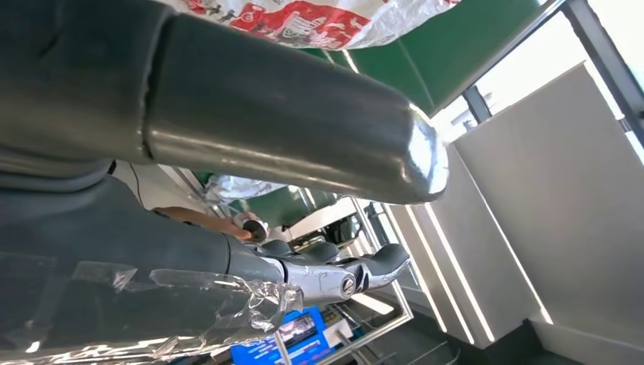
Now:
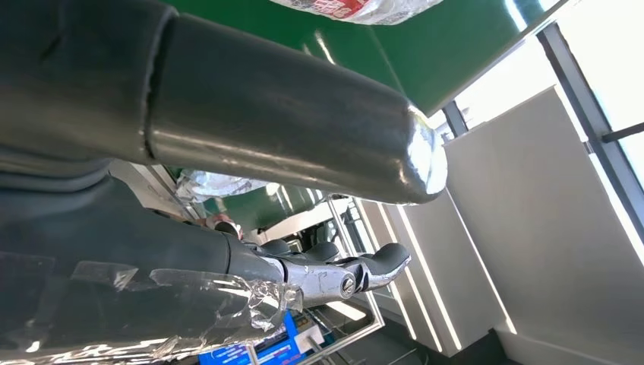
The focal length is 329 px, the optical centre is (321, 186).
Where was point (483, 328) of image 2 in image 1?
[516, 318]
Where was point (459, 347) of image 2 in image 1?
[491, 339]
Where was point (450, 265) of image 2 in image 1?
[479, 255]
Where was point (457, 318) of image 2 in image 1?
[488, 309]
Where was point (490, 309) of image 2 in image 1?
[523, 300]
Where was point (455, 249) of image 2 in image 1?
[483, 239]
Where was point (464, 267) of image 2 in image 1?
[493, 257]
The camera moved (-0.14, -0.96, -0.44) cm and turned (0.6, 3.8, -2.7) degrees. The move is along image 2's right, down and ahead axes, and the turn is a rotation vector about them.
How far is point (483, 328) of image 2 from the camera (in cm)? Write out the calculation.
Match in image 1: (516, 318)
Lens distortion: small
Without the rotation = (516, 318) rotated by (-0.6, -3.8, 2.7) degrees = (482, 326)
Parallax in y = 326 − 328 = -2 px, too small to triangulate
Depth by eye ≈ 229.5 cm
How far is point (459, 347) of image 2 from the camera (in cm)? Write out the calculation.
Match in image 1: (491, 339)
Lens distortion: small
Without the rotation = (491, 339) rotated by (-0.6, -3.8, 2.7) degrees = (458, 346)
Parallax in x = 458 − 459 = -1 px, too small to triangulate
Depth by eye ≈ 226.5 cm
